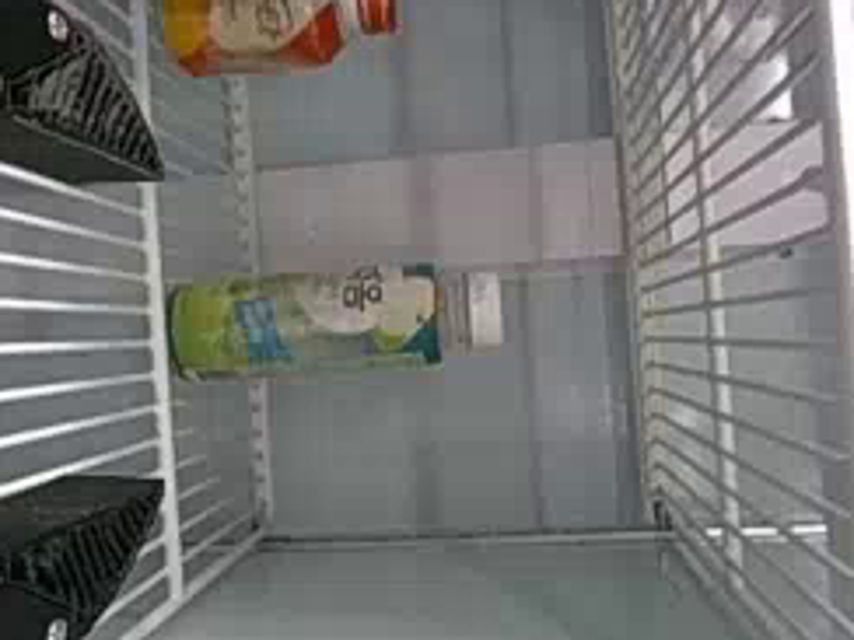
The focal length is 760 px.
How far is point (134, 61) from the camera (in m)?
0.400
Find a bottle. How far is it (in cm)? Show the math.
Pixel: (264, 15)
Edge pixels: (164, 15), (398, 2)
Span in pixels = √((398 − 164)² + (15 − 2)²) = 234 px
Actual span ≈ 13.0 cm
Depth = focal length × actual span / span in pixels = 760 × 13.0 / 234 = 42.2 cm
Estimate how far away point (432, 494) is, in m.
0.570
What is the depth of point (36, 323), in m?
0.572
